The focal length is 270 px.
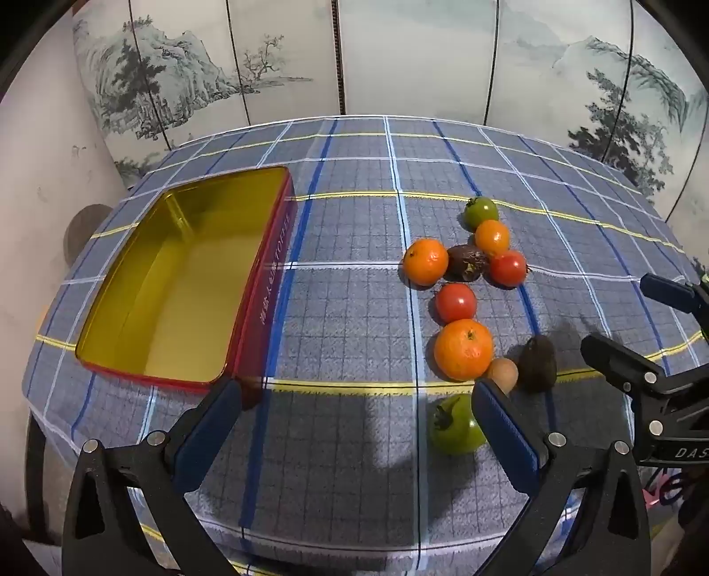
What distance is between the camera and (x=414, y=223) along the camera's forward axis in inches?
10.54

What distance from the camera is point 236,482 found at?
0.439ft

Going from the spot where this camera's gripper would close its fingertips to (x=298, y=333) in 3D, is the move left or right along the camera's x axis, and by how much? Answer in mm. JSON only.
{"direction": "left", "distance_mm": 43}

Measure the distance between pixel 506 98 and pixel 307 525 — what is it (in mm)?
1094

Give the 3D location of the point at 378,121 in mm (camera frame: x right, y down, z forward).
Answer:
(49, -370, 475)

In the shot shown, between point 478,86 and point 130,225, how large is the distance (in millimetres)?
1010

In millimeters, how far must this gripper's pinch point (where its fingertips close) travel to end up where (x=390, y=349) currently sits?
64

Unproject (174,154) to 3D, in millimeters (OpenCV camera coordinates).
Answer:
(-442, -355, 489)

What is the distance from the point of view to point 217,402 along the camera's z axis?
0.083m

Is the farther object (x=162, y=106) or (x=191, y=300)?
(x=162, y=106)

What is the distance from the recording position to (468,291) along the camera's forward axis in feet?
0.605

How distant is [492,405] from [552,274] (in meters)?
0.211

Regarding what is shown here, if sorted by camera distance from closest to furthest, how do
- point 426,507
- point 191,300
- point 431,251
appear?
point 426,507
point 431,251
point 191,300

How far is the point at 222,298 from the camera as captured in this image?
22.2 cm

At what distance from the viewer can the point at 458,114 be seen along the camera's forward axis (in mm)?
724

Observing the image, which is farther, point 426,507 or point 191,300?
point 191,300

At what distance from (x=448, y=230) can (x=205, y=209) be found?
11.07 inches

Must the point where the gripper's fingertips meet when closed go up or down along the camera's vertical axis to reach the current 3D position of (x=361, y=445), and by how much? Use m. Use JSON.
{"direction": "down", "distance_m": 0.055}

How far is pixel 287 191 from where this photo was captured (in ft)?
0.825

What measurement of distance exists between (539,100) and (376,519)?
3.610 feet

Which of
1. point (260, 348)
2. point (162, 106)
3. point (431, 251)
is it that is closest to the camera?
point (260, 348)

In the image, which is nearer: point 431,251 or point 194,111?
point 431,251

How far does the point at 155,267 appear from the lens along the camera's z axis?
0.251 meters

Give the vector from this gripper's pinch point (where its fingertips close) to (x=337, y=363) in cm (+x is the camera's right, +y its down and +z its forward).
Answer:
(-1.2, 1.0, 5.4)

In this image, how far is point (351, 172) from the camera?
1.102ft

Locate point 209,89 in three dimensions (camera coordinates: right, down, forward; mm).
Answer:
(-634, -918, 792)

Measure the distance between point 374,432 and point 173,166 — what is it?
616 millimetres
